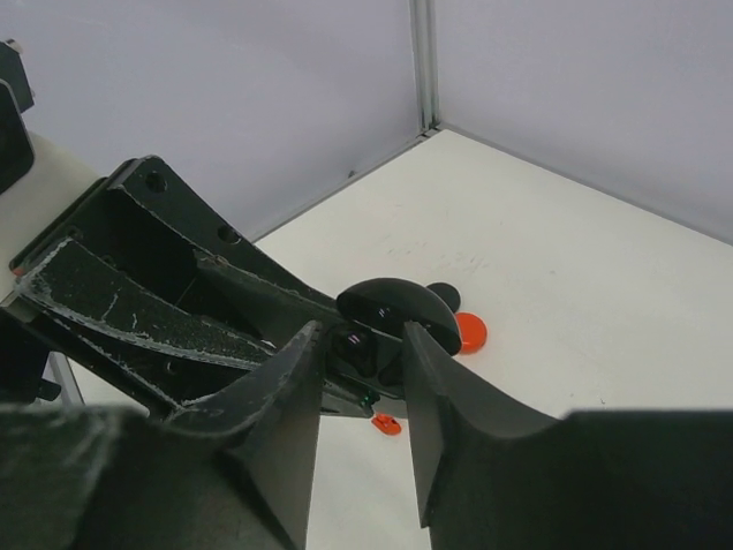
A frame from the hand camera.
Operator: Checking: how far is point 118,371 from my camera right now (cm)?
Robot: 16.8 centimeters.
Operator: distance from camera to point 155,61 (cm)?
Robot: 53.8 centimeters.
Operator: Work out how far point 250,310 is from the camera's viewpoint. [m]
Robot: 0.183 meters.
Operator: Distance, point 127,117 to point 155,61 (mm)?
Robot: 75 millimeters.
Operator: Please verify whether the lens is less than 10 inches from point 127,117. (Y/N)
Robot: N.
